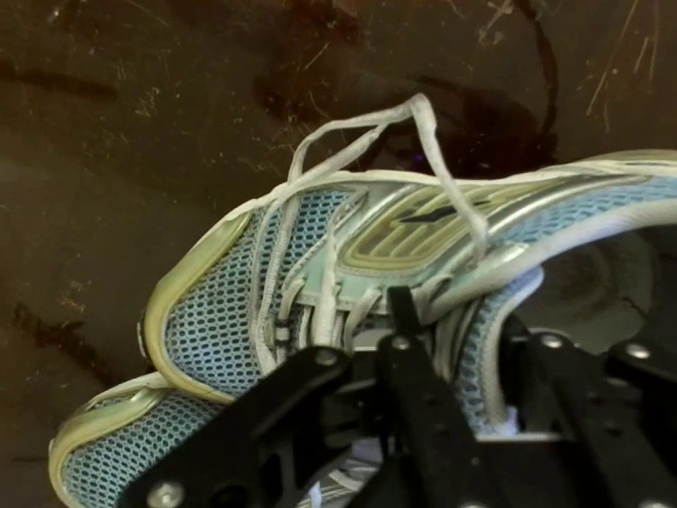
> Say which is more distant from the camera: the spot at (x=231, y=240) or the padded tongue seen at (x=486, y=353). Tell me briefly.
The spot at (x=231, y=240) is the farther one.
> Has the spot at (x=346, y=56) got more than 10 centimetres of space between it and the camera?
Yes
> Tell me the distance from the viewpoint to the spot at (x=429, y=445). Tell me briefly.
Maybe 8.5 centimetres.
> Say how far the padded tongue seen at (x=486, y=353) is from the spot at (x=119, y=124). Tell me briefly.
My estimate is 22.5 centimetres.
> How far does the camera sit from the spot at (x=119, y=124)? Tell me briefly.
About 27.2 centimetres from the camera.
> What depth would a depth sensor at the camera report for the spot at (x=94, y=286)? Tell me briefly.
The camera is 29.8 centimetres from the spot at (x=94, y=286).
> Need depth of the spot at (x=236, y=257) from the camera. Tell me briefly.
It's roughly 22.1 centimetres from the lens.
